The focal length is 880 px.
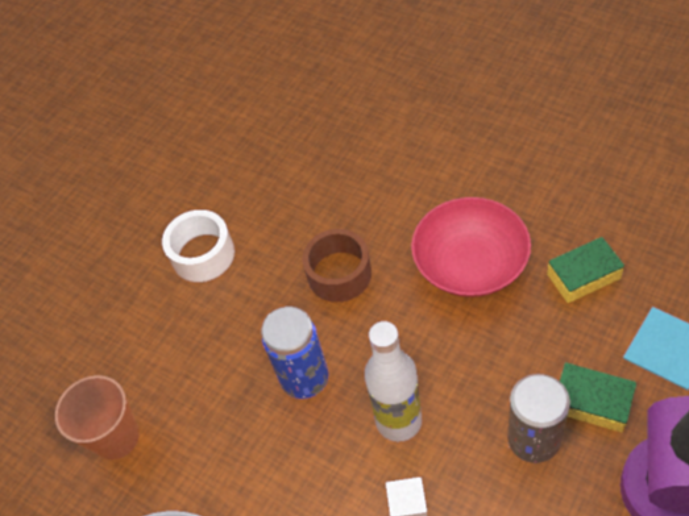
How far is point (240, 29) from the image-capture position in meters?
1.585

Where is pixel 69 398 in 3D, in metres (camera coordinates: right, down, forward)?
(-0.349, 0.178, 1.116)

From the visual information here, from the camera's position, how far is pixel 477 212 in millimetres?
1269

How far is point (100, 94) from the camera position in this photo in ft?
5.046

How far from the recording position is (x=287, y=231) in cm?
132.5

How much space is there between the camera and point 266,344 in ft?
3.489

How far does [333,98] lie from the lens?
146.5 cm

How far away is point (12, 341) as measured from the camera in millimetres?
1276

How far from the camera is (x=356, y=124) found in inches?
56.16

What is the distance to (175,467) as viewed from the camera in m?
1.136

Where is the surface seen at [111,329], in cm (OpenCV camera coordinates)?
(-33.5, 10.3, 126.6)
